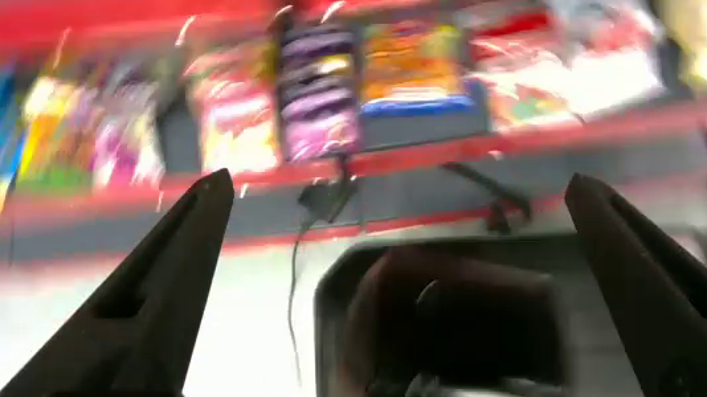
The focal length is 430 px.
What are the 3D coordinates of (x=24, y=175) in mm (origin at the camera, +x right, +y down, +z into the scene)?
(-531, -37, 720)

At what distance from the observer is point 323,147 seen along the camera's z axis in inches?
26.27

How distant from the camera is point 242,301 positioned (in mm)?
1051

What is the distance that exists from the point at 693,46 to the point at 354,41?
52.7 centimetres

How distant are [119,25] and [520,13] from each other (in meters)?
0.57

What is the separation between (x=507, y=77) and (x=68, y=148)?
70.8 centimetres

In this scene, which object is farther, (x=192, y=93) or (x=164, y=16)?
(x=192, y=93)

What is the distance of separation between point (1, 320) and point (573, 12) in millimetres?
1330

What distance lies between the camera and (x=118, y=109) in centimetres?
72.9

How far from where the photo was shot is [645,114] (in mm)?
658

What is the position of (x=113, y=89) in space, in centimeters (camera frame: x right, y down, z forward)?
(-39.2, -17.8, 72.5)

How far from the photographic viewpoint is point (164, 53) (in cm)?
71.4

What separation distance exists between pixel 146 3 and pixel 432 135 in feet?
1.50

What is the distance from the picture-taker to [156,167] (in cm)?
71.8

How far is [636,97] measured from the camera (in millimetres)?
648

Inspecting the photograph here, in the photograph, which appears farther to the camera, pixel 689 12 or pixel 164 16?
pixel 689 12

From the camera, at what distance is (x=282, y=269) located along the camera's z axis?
3.418ft

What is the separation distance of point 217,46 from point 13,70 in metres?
0.34

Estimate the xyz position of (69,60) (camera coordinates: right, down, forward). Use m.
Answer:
(-0.462, -0.226, 0.726)

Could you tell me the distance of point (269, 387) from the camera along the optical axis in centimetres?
99.2

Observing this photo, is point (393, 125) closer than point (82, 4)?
No
